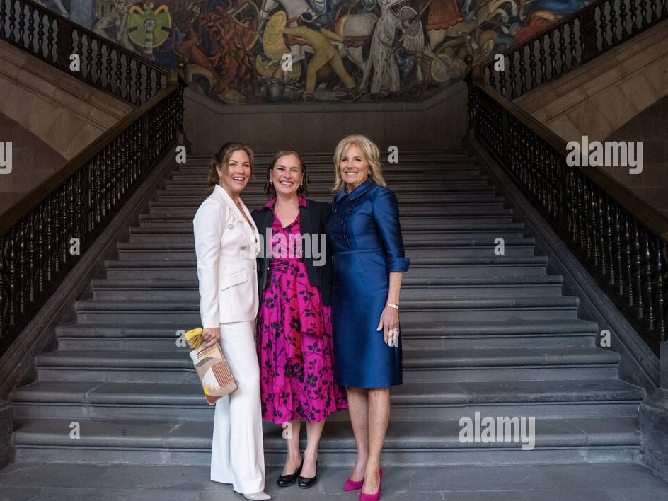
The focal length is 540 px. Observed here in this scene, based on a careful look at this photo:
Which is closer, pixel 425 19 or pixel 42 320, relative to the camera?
pixel 42 320

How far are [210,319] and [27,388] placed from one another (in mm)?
2033

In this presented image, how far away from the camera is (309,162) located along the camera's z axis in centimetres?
875

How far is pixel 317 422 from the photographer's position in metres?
2.77

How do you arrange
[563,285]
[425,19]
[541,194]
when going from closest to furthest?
1. [563,285]
2. [541,194]
3. [425,19]

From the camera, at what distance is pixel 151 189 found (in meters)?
7.10

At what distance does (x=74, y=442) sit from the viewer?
317 cm

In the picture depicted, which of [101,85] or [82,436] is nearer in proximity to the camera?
[82,436]

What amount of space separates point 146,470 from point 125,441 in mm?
267

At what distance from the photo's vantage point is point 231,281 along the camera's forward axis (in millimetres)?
2644

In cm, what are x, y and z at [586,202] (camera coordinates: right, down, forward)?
(229, -43, 516)

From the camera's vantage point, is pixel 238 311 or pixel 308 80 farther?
pixel 308 80

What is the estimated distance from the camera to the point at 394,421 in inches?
141

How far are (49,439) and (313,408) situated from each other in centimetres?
174

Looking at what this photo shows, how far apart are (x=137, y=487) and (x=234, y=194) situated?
1.67 metres

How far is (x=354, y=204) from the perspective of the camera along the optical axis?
2.74 m

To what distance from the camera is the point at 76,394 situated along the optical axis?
357 centimetres

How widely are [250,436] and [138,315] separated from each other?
8.28 feet

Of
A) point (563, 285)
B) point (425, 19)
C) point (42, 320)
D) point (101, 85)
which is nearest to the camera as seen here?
point (42, 320)

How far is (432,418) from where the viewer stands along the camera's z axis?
12.0 feet

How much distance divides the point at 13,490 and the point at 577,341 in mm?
4197

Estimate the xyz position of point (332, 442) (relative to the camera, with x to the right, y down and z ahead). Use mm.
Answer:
(-13, 1173, 3226)

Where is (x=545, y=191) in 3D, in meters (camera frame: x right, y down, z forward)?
(2.28, -0.63, 6.12)
